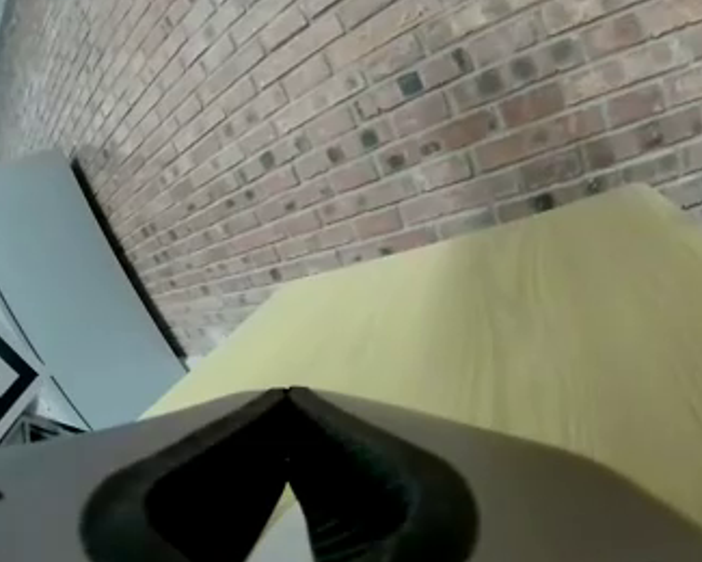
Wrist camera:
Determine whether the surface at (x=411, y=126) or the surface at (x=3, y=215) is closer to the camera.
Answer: the surface at (x=411, y=126)
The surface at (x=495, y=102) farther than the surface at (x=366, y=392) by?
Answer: 9.0 in
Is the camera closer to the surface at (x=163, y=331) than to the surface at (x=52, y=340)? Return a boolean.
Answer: false
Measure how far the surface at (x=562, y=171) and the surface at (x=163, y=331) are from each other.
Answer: 64.7 in
